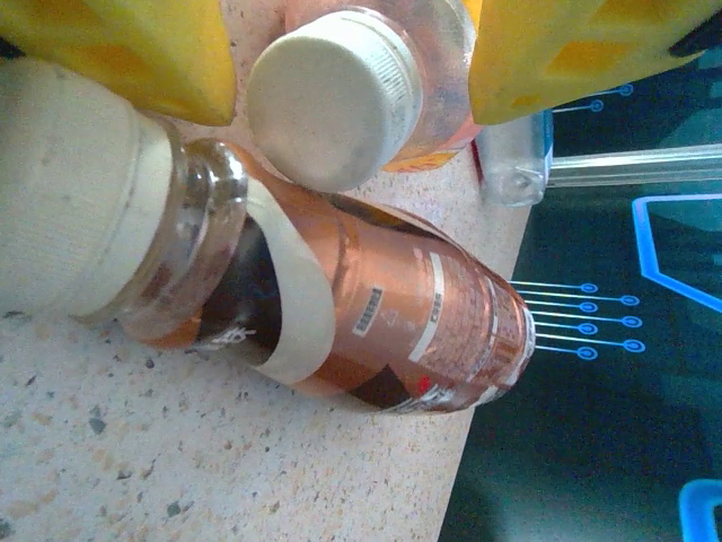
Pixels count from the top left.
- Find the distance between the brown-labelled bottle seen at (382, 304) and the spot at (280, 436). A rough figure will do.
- About 0.07 m
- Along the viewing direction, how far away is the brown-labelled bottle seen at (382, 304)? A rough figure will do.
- About 0.09 m
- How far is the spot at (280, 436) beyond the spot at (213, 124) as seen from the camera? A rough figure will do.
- About 0.05 m
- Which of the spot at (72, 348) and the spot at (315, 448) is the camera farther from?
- The spot at (315, 448)
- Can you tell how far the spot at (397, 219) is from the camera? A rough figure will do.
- About 0.10 m
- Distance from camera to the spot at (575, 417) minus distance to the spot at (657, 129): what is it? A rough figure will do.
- About -0.32 m
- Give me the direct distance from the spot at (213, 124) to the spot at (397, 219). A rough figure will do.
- About 0.05 m
